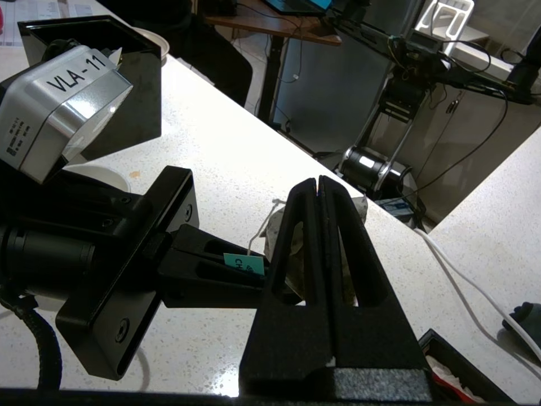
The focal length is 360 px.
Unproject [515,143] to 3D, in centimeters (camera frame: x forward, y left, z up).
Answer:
(143.5, -102.1, 24.7)

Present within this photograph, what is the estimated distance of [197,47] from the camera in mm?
1396

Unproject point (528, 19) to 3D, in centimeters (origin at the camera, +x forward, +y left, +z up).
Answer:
(160.6, -120.8, 85.9)

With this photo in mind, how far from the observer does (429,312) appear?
0.442 meters

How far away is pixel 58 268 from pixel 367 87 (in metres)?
1.809

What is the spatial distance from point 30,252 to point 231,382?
241mm

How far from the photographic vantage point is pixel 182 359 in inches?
14.13

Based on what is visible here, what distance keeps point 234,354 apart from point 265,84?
1.452 meters

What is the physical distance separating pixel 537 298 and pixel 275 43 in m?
1.344

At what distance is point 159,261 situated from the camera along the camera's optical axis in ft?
0.605

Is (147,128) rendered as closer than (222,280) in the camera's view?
No

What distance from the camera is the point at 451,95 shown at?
4.940ft

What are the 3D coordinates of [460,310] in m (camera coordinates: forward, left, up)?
(0.452, -0.246, -0.139)

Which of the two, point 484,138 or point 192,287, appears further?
point 484,138

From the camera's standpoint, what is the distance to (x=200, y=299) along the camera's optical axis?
7.27 inches

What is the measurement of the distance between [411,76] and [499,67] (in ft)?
1.108

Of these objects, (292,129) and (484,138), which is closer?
(484,138)

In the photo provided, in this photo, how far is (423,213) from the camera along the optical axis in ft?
5.792

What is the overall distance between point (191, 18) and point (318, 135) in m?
1.000

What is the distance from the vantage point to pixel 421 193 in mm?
1843

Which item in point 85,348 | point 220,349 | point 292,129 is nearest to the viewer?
point 85,348

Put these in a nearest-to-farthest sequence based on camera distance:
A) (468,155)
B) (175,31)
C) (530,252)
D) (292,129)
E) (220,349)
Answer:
1. (220,349)
2. (530,252)
3. (175,31)
4. (468,155)
5. (292,129)

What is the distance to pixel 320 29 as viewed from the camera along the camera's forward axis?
1518 millimetres
